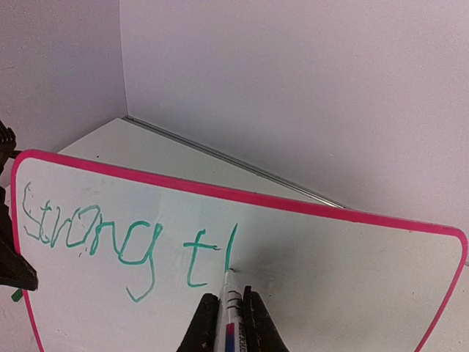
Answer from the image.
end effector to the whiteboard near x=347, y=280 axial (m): 0.029
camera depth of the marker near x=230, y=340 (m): 0.063
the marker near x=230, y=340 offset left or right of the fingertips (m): 0.002 to the left
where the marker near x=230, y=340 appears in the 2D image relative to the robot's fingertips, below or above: below
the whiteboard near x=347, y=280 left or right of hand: right
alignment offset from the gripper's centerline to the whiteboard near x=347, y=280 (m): 0.069 to the right, then 0.027 down
